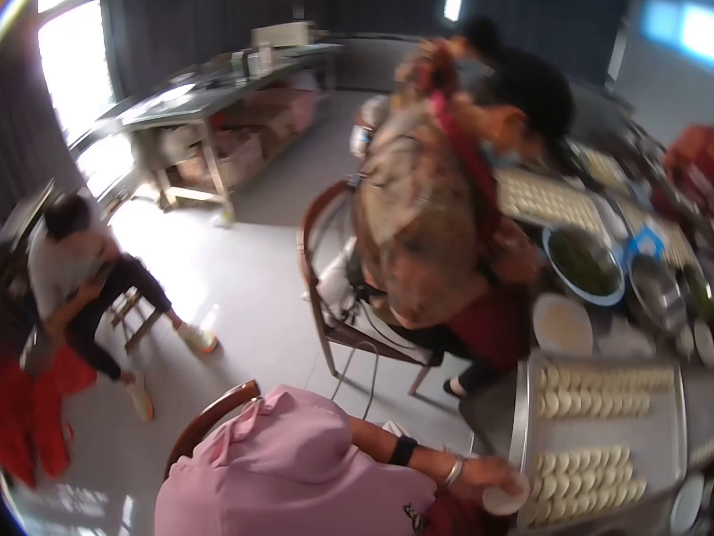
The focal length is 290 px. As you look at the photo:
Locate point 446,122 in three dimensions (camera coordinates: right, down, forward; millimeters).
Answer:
(145, -239, 419)

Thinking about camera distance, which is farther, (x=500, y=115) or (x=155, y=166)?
(x=155, y=166)

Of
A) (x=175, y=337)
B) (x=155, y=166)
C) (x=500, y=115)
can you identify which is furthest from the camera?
(x=155, y=166)

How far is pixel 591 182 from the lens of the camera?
3.225 ft

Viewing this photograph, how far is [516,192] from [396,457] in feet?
3.078

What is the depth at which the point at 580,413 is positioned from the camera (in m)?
0.431

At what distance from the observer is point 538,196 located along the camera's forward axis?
2.963 ft

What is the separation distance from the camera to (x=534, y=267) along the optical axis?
0.617 metres

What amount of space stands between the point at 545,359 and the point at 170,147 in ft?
7.396

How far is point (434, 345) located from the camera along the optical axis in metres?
0.723

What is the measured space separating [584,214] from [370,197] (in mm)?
919

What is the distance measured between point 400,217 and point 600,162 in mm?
1590

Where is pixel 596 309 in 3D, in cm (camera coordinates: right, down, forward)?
(64.9, 12.0, 58.9)

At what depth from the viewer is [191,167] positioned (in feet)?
5.266

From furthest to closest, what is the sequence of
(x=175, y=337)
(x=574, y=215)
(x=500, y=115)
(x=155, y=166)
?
(x=155, y=166) → (x=175, y=337) → (x=574, y=215) → (x=500, y=115)

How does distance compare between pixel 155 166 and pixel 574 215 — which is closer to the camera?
pixel 574 215

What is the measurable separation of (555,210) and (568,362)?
0.604 m

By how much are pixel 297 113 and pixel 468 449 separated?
8.352 ft

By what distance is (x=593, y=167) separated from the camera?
1.076m

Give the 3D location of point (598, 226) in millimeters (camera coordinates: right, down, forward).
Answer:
(912, -155, 811)

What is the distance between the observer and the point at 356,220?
593 millimetres

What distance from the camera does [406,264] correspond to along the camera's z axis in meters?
0.479
